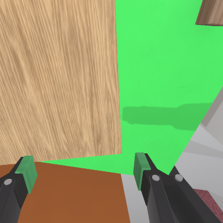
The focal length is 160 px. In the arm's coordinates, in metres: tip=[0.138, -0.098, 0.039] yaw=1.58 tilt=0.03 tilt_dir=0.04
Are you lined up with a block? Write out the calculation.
Block: at (218, 12)
Spot straight below the gripper: (87, 106)
Error right in the image: about 0.137 m
Error up in the image: about 0.112 m
Image right, in the arm's axes = (cos(yaw), sin(yaw)) = (cos(1.58), sin(1.58)) = (-0.009, 1.000)
Image up, in the arm's axes = (-sin(yaw), cos(yaw)) = (-1.000, -0.009)
Move = error right * image right + error up * image up = 0.137 * (-0.009, 1.000) + 0.112 * (-1.000, -0.009) = (-0.113, 0.136) m
Target = tip + move = (0.138, -0.098) + (-0.113, 0.136) = (0.025, 0.038) m
Length of the move = sqrt((-0.113)^2 + 0.136^2) = 0.177 m
Lined up (within 0.02 m)? 0.177 >= 0.02, so no
